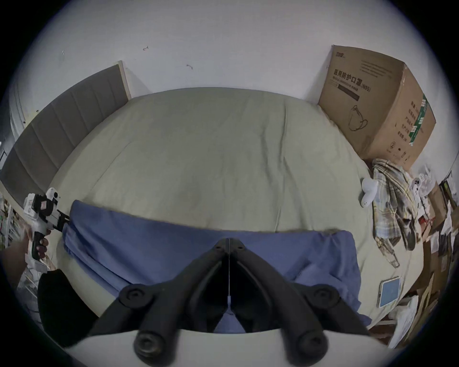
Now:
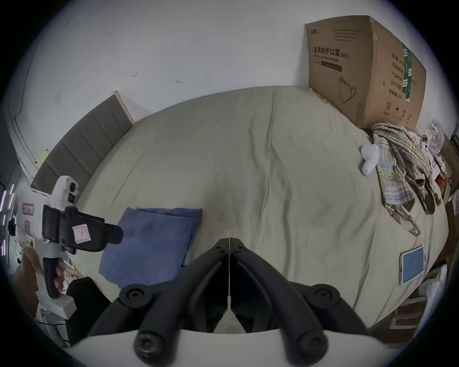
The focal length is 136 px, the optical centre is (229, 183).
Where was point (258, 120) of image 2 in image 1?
[270, 128]
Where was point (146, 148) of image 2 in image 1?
[141, 130]
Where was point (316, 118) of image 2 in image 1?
[325, 140]
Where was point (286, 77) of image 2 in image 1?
[298, 90]
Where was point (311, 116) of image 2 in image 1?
[320, 136]
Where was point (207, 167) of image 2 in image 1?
[214, 168]
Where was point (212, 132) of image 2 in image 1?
[220, 129]
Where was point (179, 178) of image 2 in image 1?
[179, 175]
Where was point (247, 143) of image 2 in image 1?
[259, 151]
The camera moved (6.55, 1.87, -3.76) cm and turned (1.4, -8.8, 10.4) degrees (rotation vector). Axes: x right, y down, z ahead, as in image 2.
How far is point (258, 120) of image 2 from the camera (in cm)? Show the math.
Match in image 1: (270, 128)
Lens distortion: too large to triangulate
Estimated depth ≈ 45.0 cm
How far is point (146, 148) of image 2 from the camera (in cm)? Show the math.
Match in image 1: (141, 130)
Lens distortion: too large to triangulate
Estimated depth ≈ 51.4 cm
